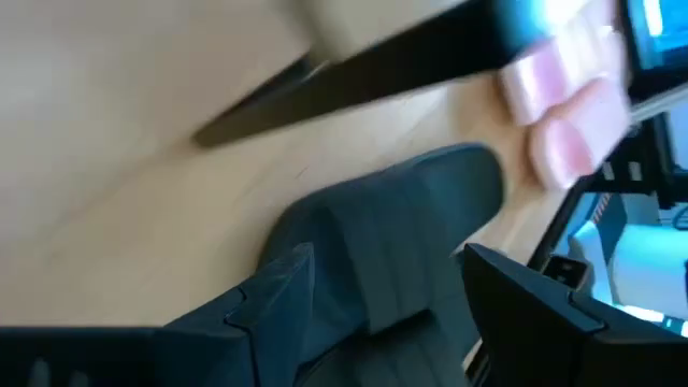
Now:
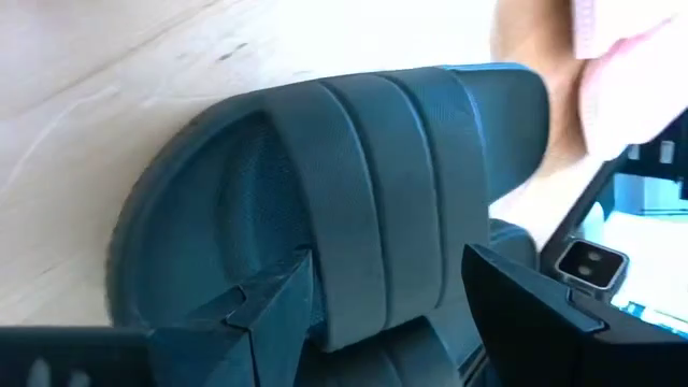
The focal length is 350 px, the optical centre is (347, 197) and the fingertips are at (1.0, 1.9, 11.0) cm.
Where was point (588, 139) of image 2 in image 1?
[543, 179]
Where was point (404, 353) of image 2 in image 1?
[425, 337]
